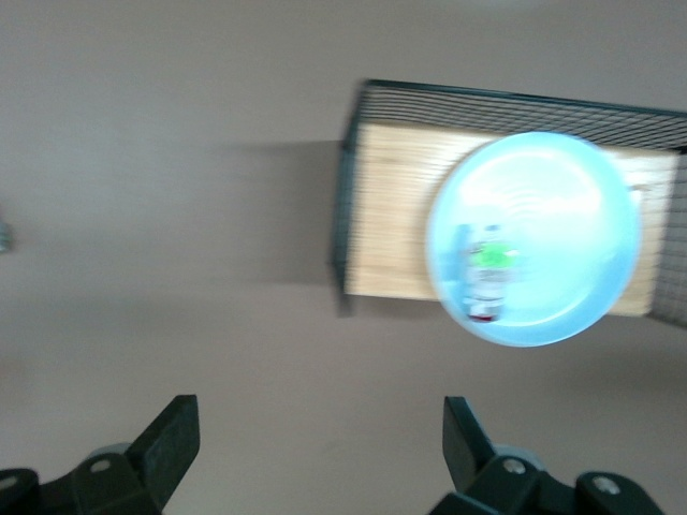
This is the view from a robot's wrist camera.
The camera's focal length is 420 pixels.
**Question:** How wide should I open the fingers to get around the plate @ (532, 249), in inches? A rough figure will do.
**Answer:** 7

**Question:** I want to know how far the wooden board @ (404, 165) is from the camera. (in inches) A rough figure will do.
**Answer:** 14

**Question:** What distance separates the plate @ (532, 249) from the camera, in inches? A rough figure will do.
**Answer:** 15

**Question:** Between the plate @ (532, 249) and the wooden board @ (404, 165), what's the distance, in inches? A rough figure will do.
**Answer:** 5

